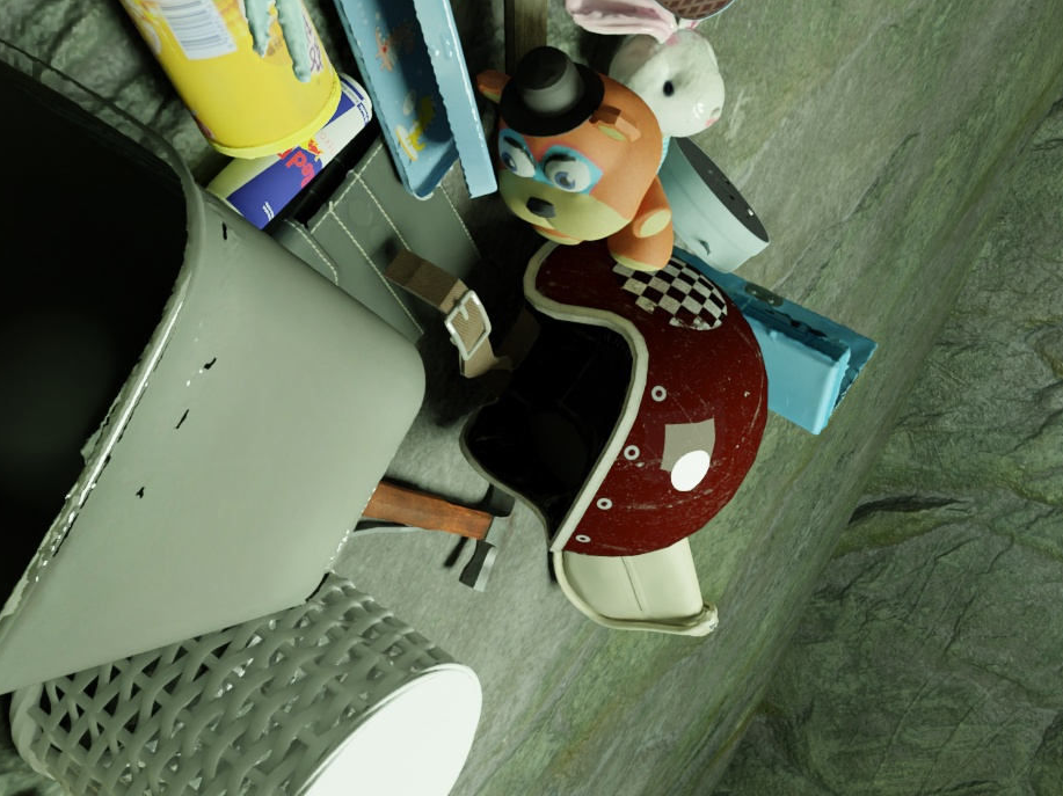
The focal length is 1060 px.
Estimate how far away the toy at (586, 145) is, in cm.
62.5
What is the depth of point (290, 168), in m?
0.522
